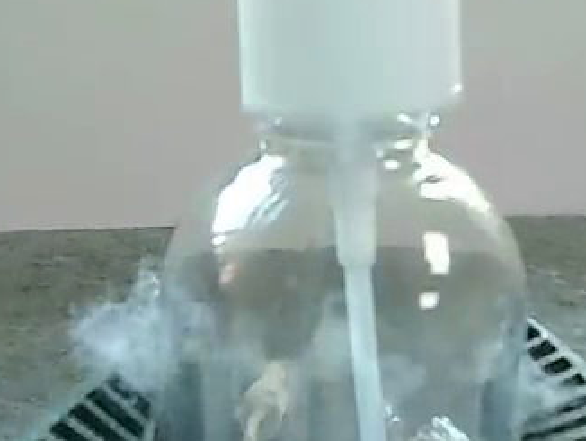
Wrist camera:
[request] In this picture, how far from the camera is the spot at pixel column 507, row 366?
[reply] 10.1 cm
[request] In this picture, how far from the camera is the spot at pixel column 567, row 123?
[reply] 64.5 cm
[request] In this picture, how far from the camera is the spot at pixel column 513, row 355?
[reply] 10.3 cm
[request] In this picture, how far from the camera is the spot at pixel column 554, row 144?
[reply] 65.0 cm
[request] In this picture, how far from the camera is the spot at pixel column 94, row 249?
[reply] 46.8 cm
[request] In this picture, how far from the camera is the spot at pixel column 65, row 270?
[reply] 44.1 cm
